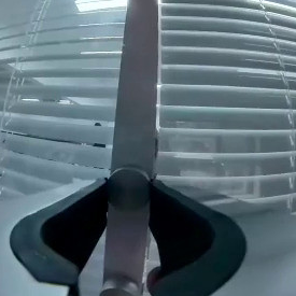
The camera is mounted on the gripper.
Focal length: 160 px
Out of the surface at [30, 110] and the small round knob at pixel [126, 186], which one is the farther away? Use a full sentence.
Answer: Out of the surface at [30, 110] and the small round knob at pixel [126, 186], the one further from the camera is the surface at [30, 110].
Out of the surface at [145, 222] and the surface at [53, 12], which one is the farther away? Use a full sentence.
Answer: Out of the surface at [145, 222] and the surface at [53, 12], the one further from the camera is the surface at [53, 12].
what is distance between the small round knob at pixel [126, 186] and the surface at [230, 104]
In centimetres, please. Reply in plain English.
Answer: Straight-line distance, the small round knob at pixel [126, 186] to the surface at [230, 104]: 11.2 cm.
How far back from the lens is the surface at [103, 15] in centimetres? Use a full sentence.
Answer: In camera coordinates, the surface at [103, 15] has a depth of 14.5 cm.
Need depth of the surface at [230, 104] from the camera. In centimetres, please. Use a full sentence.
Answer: The distance from the camera to the surface at [230, 104] is 13.8 cm.
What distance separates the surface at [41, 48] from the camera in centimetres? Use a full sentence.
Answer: The surface at [41, 48] appears at a camera distance of 15.0 cm.
